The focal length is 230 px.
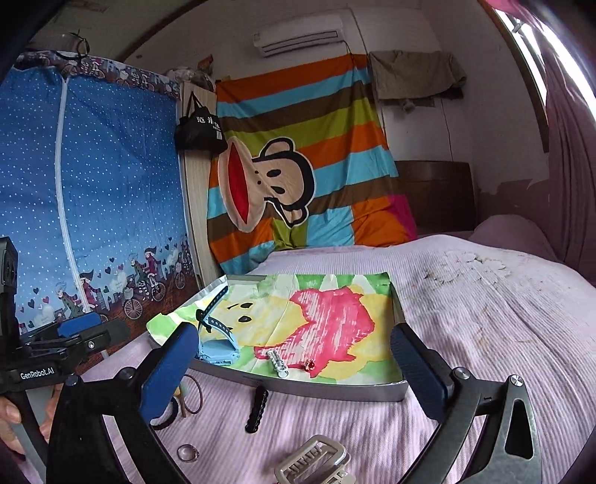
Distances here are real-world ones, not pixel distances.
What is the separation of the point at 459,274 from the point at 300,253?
89.7 cm

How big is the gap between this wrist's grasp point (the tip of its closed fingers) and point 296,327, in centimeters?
22.6

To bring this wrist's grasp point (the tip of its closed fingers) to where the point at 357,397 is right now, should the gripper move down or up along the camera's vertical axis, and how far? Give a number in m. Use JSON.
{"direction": "down", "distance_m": 0.103}

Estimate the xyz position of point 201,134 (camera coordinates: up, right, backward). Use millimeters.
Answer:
(719, -533, -1095)

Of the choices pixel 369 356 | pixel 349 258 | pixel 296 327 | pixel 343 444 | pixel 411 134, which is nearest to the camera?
pixel 343 444

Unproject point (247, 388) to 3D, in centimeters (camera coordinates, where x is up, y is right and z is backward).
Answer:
(-14.8, -5.3, -23.1)

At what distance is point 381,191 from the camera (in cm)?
134.5

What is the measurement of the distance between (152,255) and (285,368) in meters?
0.940

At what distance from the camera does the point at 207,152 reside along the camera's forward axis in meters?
1.376

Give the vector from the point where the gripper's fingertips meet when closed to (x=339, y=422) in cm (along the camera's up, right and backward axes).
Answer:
(-12.0, 4.2, -4.8)

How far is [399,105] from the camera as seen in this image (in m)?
1.300

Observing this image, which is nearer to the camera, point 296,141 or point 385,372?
point 385,372

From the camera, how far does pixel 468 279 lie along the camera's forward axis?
32.6cm

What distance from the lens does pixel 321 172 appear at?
57.44 inches

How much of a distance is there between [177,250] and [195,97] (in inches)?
41.45

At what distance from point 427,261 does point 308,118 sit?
146.2 cm

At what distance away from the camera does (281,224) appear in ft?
4.537

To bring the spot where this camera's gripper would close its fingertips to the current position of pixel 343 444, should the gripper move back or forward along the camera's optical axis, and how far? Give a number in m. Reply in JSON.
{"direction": "forward", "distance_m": 0.023}

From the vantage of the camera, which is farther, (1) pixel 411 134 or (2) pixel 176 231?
(1) pixel 411 134

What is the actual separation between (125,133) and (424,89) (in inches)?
74.73

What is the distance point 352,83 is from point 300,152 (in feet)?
2.407

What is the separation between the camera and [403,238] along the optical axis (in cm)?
114.5

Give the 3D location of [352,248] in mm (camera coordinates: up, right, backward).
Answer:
(52, 287, -1097)

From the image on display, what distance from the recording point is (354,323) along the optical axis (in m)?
0.335

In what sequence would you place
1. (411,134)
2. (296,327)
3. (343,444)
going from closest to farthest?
1. (343,444)
2. (296,327)
3. (411,134)

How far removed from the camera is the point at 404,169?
4.619ft

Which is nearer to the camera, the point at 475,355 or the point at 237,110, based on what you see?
the point at 475,355
